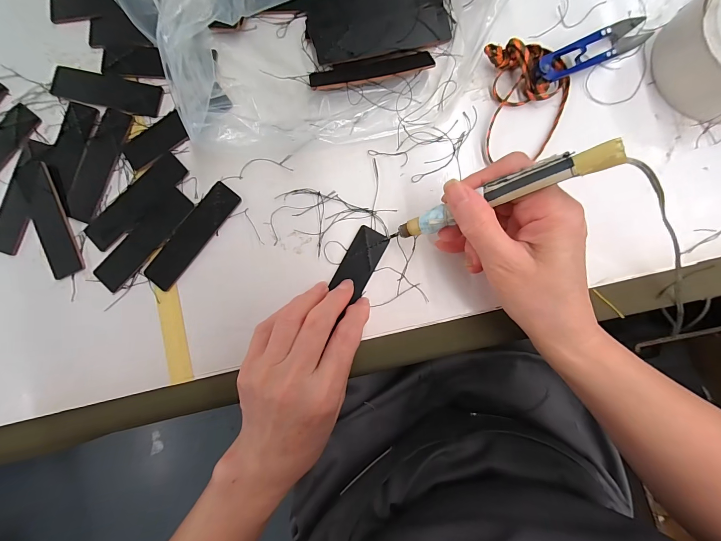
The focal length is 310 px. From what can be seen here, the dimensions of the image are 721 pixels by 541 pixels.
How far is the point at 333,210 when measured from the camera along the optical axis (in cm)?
24.1

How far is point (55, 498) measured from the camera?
0.954 m

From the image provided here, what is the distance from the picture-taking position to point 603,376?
0.578ft

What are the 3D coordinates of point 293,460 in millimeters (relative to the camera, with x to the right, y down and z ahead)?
(-43, 122, 199)

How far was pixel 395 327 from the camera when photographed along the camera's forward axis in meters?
0.231

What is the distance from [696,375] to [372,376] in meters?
0.956

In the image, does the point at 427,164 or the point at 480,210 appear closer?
the point at 480,210

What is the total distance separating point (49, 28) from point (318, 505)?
1.659ft

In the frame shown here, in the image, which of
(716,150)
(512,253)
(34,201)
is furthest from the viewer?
(34,201)

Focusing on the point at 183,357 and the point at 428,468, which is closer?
the point at 183,357

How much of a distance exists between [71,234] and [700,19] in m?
0.470

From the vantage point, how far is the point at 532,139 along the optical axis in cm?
23.3

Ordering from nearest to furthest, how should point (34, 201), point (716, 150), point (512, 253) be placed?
1. point (512, 253)
2. point (716, 150)
3. point (34, 201)

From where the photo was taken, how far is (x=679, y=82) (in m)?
0.217

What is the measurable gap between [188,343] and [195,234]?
84 millimetres

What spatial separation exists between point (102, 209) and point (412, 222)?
247 millimetres

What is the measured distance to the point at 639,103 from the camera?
0.233 metres

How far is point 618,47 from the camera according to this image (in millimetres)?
236

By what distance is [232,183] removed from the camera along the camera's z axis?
0.806 ft

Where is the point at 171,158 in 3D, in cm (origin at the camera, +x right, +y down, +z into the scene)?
(-15.1, -8.9, 24.7)

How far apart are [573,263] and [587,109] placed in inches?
5.70

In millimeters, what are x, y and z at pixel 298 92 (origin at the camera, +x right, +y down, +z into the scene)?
(-48, -137, 239)

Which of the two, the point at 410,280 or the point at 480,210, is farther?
the point at 410,280
